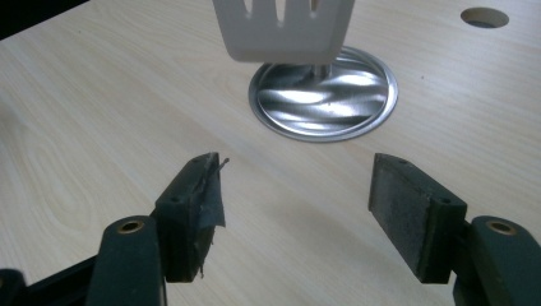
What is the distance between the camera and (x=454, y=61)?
28.9 centimetres

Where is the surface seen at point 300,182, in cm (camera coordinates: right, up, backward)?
(2.5, -2.4, -22.5)

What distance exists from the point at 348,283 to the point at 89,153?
25.9 centimetres

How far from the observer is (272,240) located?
200 millimetres

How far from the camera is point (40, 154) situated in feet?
0.90

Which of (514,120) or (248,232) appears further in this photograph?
(514,120)

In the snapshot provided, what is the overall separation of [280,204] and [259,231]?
2.6 centimetres

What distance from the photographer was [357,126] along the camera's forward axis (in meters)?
0.25

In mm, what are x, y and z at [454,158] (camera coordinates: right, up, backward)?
(149, -5, -222)

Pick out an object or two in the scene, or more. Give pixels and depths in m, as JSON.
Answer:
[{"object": "spatula", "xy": [285, 29], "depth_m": 0.151}]

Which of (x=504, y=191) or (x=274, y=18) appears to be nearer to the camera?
(x=274, y=18)

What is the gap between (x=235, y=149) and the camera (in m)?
0.25

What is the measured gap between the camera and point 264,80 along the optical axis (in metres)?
0.29

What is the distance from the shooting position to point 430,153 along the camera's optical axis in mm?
227

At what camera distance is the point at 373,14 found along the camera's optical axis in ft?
1.18

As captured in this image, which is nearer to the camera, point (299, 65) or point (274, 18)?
point (274, 18)

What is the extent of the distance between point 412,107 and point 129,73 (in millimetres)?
323

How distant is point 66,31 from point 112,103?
0.727 ft
